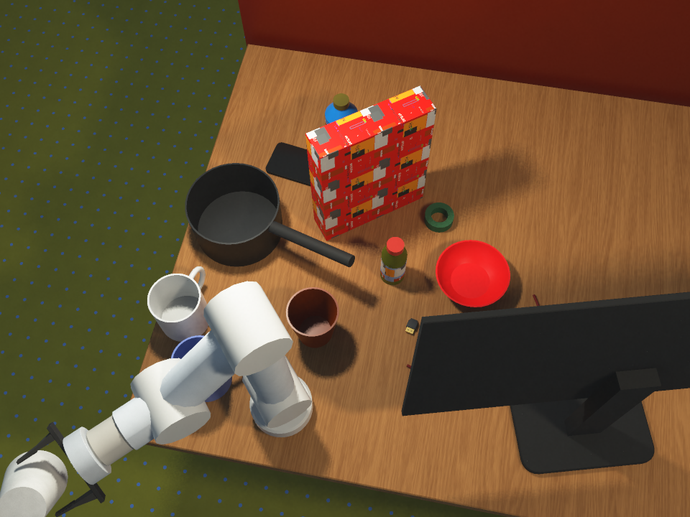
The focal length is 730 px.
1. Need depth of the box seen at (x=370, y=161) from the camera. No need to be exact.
Approximately 1.2 metres.
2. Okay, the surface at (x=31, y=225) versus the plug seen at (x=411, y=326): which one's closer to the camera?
The plug seen at (x=411, y=326).
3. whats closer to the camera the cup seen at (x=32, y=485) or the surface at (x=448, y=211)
The cup seen at (x=32, y=485).
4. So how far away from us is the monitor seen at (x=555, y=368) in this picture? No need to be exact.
Approximately 0.9 metres.
